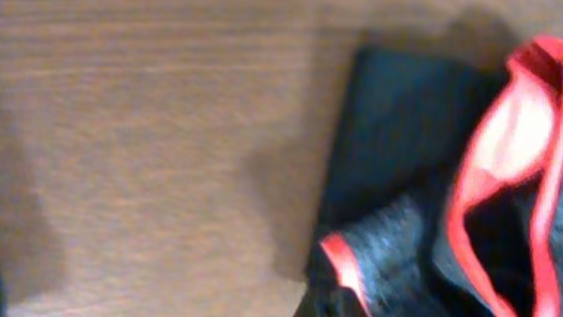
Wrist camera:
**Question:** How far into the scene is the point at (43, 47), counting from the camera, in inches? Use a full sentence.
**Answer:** The point at (43, 47) appears at a camera distance of 8.5 inches.

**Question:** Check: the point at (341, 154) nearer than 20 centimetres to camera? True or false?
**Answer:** False.

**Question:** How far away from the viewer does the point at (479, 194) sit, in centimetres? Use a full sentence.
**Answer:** The point at (479, 194) is at a depth of 21.6 centimetres.

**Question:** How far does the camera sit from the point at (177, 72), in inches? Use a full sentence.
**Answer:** The camera sees the point at (177, 72) at a depth of 8.9 inches.

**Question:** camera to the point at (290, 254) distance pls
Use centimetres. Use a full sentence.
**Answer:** From where the picture was taken, the point at (290, 254) is about 24.9 centimetres away.

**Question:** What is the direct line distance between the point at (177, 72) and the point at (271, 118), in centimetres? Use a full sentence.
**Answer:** The actual distance between the point at (177, 72) and the point at (271, 118) is close to 4.9 centimetres.

